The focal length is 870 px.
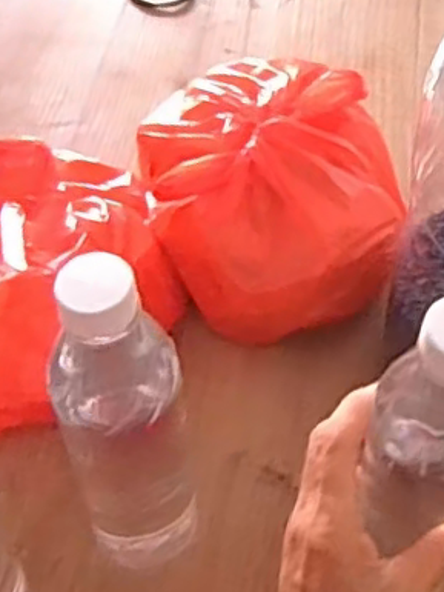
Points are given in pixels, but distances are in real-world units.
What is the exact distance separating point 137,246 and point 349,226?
140 mm

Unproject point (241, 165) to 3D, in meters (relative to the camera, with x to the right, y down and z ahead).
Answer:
(0.013, -0.085, 0.557)

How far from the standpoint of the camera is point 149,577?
516 mm

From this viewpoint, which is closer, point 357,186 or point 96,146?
point 357,186

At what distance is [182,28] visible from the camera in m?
0.818

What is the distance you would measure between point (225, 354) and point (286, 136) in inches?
6.17

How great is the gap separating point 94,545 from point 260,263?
0.196 m

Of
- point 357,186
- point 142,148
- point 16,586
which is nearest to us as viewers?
point 16,586

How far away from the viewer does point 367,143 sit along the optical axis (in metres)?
0.604

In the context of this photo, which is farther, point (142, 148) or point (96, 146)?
point (96, 146)

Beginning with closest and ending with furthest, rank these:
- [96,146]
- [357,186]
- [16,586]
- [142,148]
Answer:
[16,586], [357,186], [142,148], [96,146]

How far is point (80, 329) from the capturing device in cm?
35.6

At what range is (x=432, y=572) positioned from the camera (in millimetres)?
400

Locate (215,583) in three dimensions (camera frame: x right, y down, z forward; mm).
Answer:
(-3, 158, 510)

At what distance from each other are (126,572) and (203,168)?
0.241 m

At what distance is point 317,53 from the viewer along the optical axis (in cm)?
79.6

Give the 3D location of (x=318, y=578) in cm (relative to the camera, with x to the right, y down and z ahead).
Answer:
(4.2, 11.9, 38.6)

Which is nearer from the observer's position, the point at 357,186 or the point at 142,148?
the point at 357,186

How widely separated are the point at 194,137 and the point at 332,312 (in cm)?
15.6

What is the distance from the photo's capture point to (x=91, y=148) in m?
0.731

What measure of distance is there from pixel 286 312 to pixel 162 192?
0.115m

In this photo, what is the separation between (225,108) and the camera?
1.969ft

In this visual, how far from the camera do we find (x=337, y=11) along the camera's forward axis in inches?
32.92
